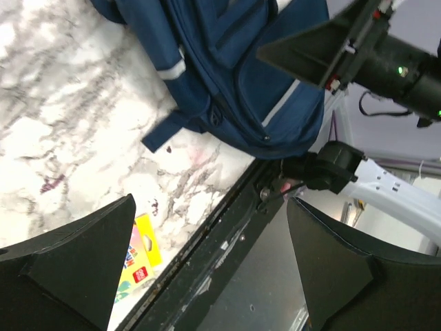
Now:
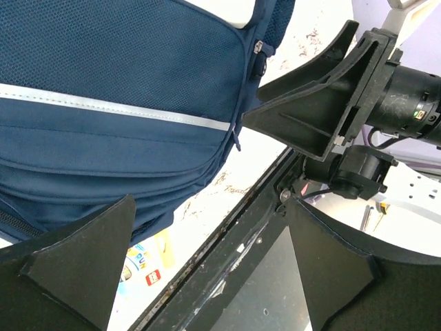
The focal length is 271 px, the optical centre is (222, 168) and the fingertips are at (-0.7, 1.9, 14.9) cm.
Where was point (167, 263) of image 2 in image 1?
[154, 261]
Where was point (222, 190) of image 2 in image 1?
[203, 190]
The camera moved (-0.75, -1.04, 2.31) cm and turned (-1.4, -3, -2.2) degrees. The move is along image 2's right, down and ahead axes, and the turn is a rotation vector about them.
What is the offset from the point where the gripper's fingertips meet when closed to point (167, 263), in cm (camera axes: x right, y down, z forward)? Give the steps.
In image 1: (154, 261)
Lens distortion: small
Without the rotation = (154, 261) rotated by (1.4, 3, 2.2) degrees = (166, 250)
Shift in y = 250 - 263 = -13 px
Pixels from centre = 250 - 168 = 82 px
Depth = (focal length * move down - pixels from centre * move ahead) / shift = (271 * (-1.04) - 82 * 2.31) / (-13) = (-281.84 - 189.42) / (-13) = -471.26 / (-13) = 36.3 cm
Right of the camera = (x - centre x) * depth / focal length = (167 - 222) * 36.3 / 271 = -7.4 cm
Down from the camera = (y - centre y) * depth / focal length = (263 - 168) * 36.3 / 271 = 12.7 cm
From the fingertips = (right, down, depth) - fingertips = (-7.4, 12.7, 36.3) - (-0.7, 1.9, 14.9) = (-6.7, 10.8, 21.4) cm
Between the fingers? no
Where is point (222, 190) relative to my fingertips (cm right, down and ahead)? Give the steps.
In image 1: (203, 190)
Lens distortion: small
Without the rotation = (203, 190) rotated by (1.4, 3, 2.2) degrees = (217, 183)
Shift in y = 183 - 190 = -7 px, too small to triangulate
Depth by eye: about 41.5 cm
Right of the camera = (x - centre x) * depth / focal length = (222 - 222) * 41.5 / 271 = 0.0 cm
Down from the camera = (y - centre y) * depth / focal length = (190 - 168) * 41.5 / 271 = 3.4 cm
From the fingertips = (right, down, depth) - fingertips = (0.0, 3.4, 41.5) - (-0.7, 1.9, 14.9) = (0.7, 1.5, 26.6) cm
Between the fingers? no
